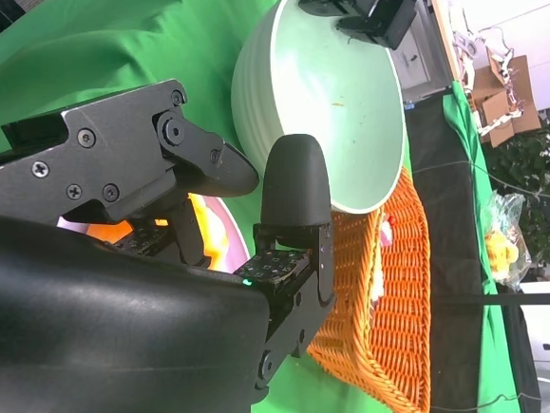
**Question:** Which of the surface at (376, 132) and the surface at (167, 120) is at the greater distance from the camera?
**Answer:** the surface at (376, 132)

**Question:** Figure out whether the surface at (353, 389) or the surface at (212, 329) is nearer the camera.
**Answer:** the surface at (212, 329)

**Question:** Tell me the distance between the surface at (353, 389) and the surface at (119, 88).
**Answer:** 390 millimeters

**Question:** Which is further into the scene, the surface at (119, 88) or the surface at (498, 78)?
**Answer:** the surface at (498, 78)

